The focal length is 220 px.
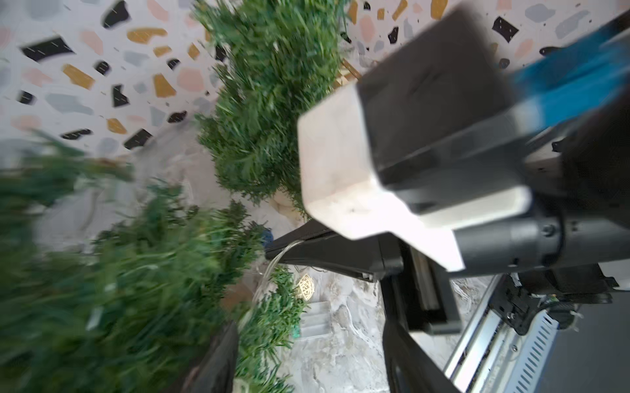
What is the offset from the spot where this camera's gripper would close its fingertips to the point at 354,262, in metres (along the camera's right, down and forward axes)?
(0.023, -0.021, 0.023)

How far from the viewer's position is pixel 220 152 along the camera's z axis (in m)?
0.25

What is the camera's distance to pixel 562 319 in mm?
422

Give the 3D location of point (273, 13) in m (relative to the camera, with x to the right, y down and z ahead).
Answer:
(-0.028, -0.136, 0.167)

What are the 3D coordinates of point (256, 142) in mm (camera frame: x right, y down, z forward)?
(-61, -63, 242)

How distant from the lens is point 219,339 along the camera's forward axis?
0.252 feet

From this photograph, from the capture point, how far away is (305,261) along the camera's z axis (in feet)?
0.45

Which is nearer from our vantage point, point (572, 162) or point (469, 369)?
point (572, 162)

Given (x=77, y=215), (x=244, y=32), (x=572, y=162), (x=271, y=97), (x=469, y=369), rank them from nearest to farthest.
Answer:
1. (x=572, y=162)
2. (x=244, y=32)
3. (x=271, y=97)
4. (x=469, y=369)
5. (x=77, y=215)

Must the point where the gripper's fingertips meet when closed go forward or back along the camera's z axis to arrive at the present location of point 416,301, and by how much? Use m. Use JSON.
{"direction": "forward", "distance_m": 0.021}

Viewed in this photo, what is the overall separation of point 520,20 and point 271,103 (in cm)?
58.1

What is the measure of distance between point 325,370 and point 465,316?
10.97 inches

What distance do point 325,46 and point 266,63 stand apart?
0.06 meters

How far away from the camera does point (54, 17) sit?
310 mm

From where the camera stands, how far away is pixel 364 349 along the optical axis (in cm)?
38.2

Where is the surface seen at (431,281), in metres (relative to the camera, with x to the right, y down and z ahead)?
(0.058, 0.035, 0.107)

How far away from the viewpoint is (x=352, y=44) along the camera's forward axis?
71.6 centimetres

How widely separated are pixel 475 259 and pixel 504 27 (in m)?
0.62

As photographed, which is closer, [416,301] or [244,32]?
[416,301]

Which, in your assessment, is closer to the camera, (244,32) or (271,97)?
(244,32)

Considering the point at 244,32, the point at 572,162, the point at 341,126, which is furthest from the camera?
the point at 244,32

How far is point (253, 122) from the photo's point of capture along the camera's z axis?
22.4cm

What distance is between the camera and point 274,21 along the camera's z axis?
0.561ft

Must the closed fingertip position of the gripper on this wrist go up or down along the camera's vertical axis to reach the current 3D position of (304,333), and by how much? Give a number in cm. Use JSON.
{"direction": "down", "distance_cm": 16.1}

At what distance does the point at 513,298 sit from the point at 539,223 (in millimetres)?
451

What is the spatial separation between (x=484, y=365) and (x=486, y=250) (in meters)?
0.43

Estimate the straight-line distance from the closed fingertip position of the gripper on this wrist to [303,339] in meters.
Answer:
0.33
